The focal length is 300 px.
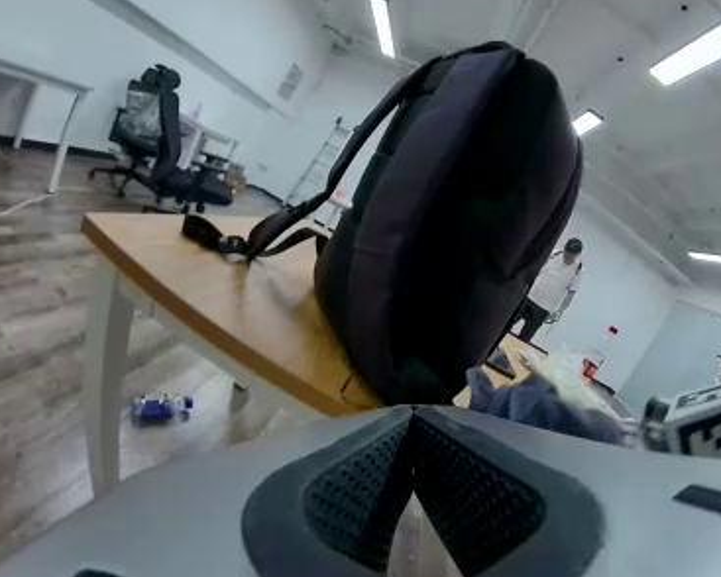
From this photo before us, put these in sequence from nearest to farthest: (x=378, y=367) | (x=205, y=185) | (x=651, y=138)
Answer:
(x=378, y=367)
(x=205, y=185)
(x=651, y=138)

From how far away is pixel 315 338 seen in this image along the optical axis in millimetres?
368

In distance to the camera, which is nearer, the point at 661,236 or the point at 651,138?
the point at 651,138

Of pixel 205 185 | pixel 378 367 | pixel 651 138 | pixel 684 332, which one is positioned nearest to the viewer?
pixel 378 367

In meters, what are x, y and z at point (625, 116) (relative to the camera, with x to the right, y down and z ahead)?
(3.330, -2.192, 2.522)

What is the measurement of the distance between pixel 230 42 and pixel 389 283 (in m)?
4.278

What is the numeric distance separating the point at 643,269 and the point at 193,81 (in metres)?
7.411

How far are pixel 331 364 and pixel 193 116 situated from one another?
4227mm

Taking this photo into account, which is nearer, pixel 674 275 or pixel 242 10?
pixel 242 10

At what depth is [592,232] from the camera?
4052mm

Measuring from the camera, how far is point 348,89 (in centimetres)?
460.1

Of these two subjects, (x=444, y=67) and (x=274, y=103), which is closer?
(x=444, y=67)

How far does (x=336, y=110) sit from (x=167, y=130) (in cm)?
378.6

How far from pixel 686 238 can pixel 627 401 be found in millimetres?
3148

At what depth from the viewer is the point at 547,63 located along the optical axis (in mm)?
2645

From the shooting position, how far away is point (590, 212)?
13.138ft

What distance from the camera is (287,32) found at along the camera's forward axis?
11.247ft

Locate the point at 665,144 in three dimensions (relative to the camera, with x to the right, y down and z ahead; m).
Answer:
(3.911, -1.855, 2.394)

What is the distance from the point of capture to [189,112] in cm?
316.3

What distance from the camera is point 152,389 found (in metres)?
1.038

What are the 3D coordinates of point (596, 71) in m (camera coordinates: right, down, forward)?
(2.625, -2.495, 2.233)

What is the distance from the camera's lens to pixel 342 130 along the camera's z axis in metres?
4.753

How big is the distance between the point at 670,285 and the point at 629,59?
4324mm
